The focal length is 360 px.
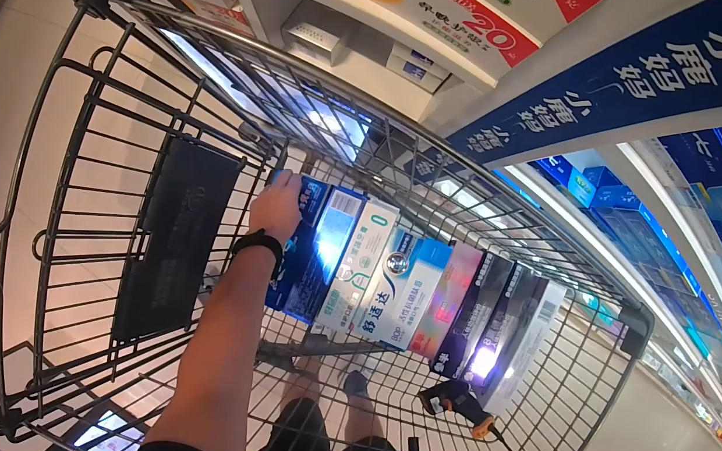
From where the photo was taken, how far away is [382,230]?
1.826ft

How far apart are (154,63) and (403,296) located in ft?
3.78

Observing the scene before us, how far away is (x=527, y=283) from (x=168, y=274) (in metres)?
0.55

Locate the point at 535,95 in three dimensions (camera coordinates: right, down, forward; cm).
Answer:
(10.6, -8.0, 18.9)

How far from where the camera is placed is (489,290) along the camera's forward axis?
1.819 ft

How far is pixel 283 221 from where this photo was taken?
47.8 centimetres

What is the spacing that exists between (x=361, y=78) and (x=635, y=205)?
375mm

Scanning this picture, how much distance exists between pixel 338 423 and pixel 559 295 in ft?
2.45

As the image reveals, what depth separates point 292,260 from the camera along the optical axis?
0.57 meters

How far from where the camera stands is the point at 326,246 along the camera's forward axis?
0.57 metres

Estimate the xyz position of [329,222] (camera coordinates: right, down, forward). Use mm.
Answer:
(-49, -5, 572)

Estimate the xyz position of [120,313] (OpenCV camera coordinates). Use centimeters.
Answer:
(-28.3, 10.0, 34.5)

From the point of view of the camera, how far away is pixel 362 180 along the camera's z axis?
0.67 m

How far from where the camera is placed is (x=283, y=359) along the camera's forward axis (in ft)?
2.14

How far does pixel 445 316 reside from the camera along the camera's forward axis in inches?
22.32

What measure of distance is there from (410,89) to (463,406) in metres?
0.53

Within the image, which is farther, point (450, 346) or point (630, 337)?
point (450, 346)

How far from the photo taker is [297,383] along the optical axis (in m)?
0.59

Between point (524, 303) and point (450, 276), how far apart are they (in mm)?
143
